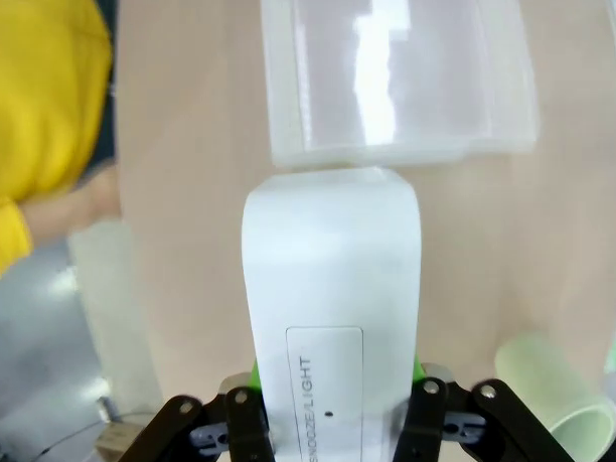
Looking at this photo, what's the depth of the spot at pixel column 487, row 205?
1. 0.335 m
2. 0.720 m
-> 1. 0.335 m
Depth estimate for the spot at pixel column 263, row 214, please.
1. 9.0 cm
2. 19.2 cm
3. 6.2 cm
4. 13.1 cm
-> 1. 9.0 cm
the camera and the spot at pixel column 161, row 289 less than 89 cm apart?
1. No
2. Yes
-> 2. Yes
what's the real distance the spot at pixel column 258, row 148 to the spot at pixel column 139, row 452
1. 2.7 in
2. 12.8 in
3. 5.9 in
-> 2. 12.8 in
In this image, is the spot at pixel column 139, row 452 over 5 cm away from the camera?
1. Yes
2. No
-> 1. Yes
